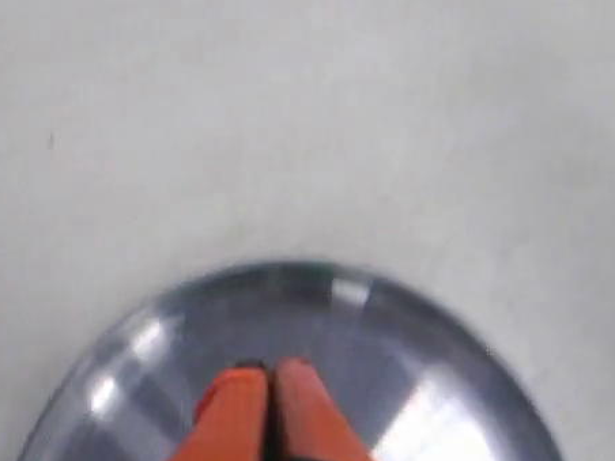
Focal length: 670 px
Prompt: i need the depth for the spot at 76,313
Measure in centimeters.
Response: 33.5 centimeters

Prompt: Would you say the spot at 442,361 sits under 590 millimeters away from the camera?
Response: yep

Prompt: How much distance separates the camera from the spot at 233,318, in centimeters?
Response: 33.1 centimeters

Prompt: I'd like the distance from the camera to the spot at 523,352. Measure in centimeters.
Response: 35.0 centimeters

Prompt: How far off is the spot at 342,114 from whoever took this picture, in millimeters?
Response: 385 millimeters

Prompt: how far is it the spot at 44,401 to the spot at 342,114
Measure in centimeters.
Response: 22.0 centimeters

